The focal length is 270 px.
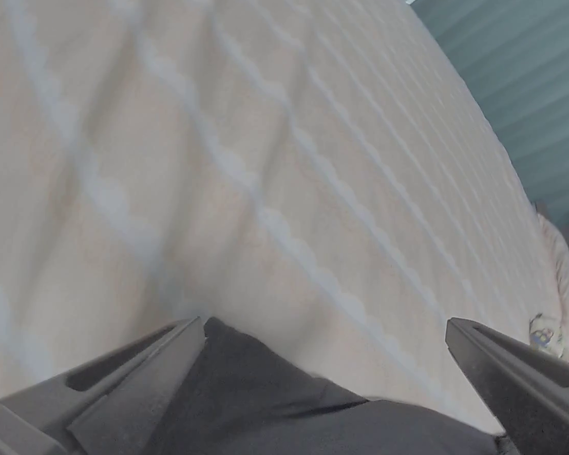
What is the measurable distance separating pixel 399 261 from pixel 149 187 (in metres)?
0.223

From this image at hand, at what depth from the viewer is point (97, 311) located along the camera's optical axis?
0.115 m

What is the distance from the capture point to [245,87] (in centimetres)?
19.8

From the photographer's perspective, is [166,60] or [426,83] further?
[426,83]

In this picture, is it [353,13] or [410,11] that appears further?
[410,11]

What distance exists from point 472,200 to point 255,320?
46.3 centimetres

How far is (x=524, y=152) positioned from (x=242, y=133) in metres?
1.647

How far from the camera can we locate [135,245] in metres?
0.132

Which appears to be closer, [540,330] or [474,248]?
[474,248]

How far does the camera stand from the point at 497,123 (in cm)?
107.2

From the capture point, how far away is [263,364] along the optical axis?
0.145m

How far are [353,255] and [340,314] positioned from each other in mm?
50

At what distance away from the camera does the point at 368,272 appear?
220 mm

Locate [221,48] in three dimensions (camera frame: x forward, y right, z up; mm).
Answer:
(194, -57, 148)

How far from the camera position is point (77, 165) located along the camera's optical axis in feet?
0.403

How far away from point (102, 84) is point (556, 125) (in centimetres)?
172.8

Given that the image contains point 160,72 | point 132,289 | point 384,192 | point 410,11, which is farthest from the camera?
point 410,11

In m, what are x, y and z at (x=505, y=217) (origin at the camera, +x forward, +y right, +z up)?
(0.553, 0.570, 0.011)

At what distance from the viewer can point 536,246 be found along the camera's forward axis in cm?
73.1

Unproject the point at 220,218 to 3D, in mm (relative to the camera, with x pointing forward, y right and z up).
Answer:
(162, -39, 5)

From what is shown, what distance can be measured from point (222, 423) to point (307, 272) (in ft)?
0.353

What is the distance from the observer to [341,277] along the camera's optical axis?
0.666 ft

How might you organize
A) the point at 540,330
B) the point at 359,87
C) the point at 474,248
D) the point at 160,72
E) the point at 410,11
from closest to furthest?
the point at 160,72
the point at 359,87
the point at 474,248
the point at 540,330
the point at 410,11
